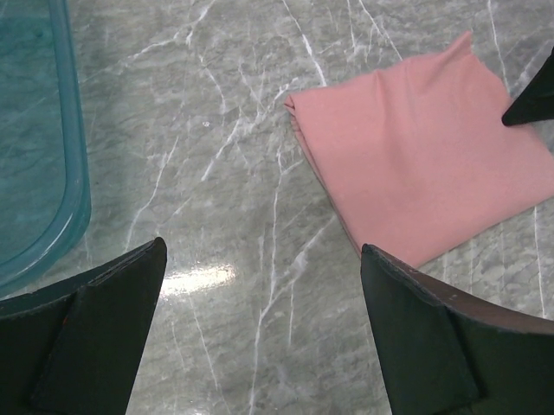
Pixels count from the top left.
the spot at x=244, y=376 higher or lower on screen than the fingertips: Lower.
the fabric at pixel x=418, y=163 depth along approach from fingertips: 20 centimetres.
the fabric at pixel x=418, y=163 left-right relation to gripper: Right.
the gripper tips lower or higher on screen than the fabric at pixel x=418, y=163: Lower.
